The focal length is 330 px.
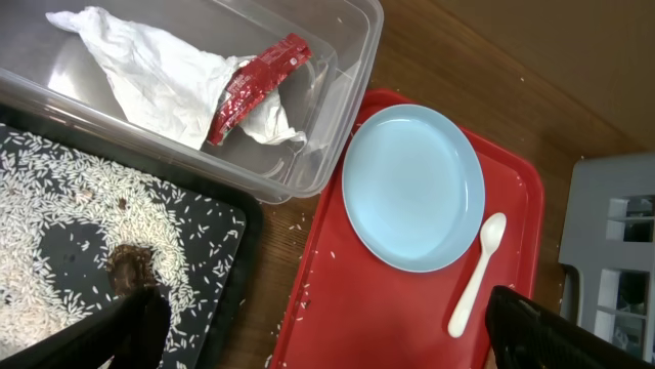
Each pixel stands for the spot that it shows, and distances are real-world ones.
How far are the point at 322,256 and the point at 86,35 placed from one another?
0.936ft

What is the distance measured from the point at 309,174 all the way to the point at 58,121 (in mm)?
212

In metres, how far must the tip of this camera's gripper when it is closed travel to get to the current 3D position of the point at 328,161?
0.160

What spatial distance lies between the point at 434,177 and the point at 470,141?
76 mm

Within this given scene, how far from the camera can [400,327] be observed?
0.354 metres

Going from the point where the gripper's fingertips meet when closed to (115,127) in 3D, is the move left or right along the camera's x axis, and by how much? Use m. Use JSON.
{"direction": "left", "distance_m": 0.149}

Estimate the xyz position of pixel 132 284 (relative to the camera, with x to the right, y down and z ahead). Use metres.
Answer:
(-0.163, 0.082, 0.274)

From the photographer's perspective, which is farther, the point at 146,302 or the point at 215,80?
the point at 215,80

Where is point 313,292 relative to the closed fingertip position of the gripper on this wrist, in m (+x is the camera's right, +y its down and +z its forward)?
(-0.013, 0.072, 0.232)

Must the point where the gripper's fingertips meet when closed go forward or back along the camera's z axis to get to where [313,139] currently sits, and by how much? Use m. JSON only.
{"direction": "forward", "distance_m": 0.216}

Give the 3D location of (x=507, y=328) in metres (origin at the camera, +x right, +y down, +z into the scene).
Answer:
(0.046, 0.037, 0.084)

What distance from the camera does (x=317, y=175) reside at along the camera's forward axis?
0.805 ft

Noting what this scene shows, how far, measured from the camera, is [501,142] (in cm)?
44.7

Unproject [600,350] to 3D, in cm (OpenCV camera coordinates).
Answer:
(4.9, 3.0, 6.0)

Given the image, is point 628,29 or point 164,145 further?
point 628,29

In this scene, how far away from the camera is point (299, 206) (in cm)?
33.7

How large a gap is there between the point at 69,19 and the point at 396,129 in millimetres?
323

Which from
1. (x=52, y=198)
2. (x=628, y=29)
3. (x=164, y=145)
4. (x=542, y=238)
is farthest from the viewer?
(x=628, y=29)

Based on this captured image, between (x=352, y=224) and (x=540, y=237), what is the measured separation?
11.46 inches

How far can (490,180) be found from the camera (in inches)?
16.78

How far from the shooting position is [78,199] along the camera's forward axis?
0.270m

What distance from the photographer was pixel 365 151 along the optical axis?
0.364m

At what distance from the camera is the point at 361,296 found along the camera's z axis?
344mm

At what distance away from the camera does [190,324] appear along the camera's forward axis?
0.285m

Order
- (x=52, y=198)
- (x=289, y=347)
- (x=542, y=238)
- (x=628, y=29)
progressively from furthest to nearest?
(x=628, y=29), (x=542, y=238), (x=289, y=347), (x=52, y=198)

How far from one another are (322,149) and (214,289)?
159mm
